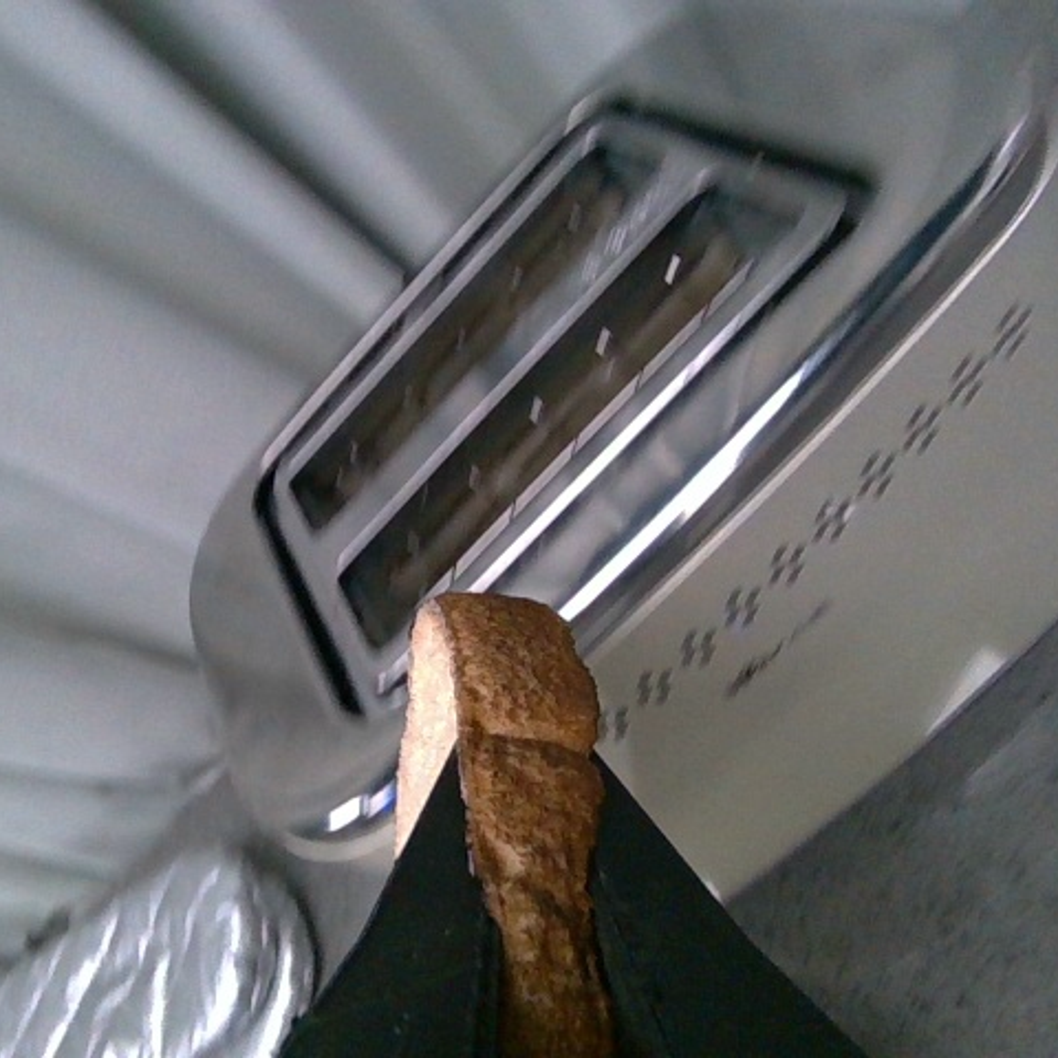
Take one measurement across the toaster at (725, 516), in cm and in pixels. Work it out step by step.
Real span: about 21.3 cm
Endpoints: (450, 242), (937, 728)
Apparent span = sqrt((937 - 450)^2 + (728 - 242)^2) = 688 px
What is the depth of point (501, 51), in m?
0.404
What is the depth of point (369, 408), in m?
0.269
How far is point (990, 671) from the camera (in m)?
0.266
